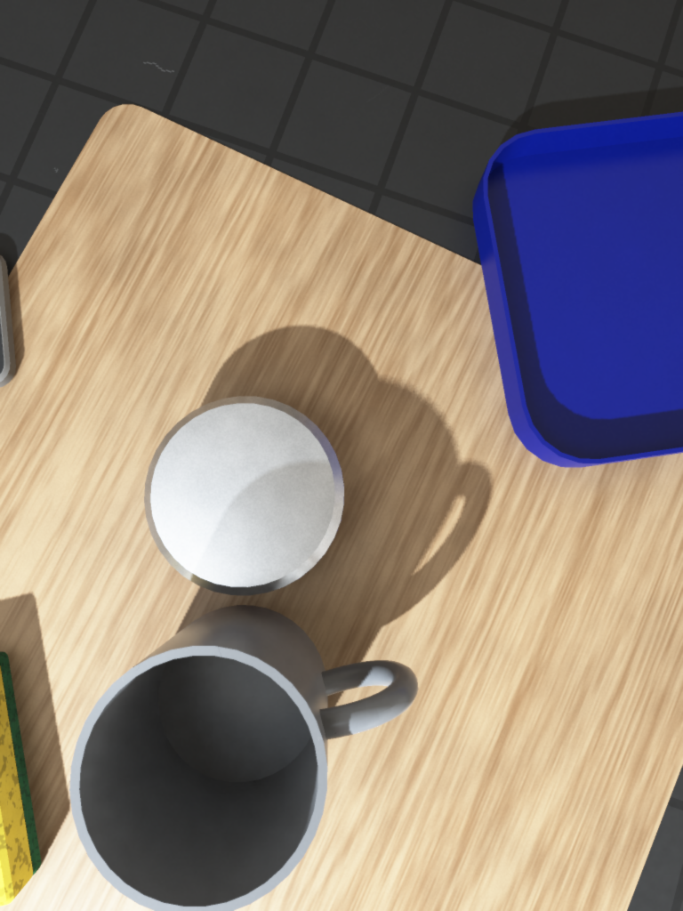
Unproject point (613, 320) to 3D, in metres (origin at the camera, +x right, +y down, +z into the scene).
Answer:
(0.136, -0.068, 0.279)

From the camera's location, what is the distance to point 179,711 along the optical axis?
0.252 meters

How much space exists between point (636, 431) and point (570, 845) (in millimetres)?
194

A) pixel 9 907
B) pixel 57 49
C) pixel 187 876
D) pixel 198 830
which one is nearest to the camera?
pixel 187 876

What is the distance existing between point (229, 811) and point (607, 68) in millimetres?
405

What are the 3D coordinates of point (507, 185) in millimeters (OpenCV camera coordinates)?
(85, -139, 286)

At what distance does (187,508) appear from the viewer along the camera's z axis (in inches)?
9.13

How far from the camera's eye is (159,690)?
25.3cm

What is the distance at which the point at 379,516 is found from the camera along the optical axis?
0.268 metres

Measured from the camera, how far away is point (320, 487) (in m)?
0.234

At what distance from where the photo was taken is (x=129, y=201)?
28.3cm

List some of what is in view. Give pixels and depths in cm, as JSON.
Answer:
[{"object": "mug", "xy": [218, 759], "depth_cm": 25.0}]

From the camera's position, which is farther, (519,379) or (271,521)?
(519,379)

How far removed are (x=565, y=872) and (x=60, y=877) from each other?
0.226 meters

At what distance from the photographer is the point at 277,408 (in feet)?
0.780

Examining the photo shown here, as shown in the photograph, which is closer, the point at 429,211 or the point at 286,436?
the point at 286,436

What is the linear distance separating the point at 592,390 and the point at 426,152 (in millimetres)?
150

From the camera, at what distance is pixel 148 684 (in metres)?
0.232
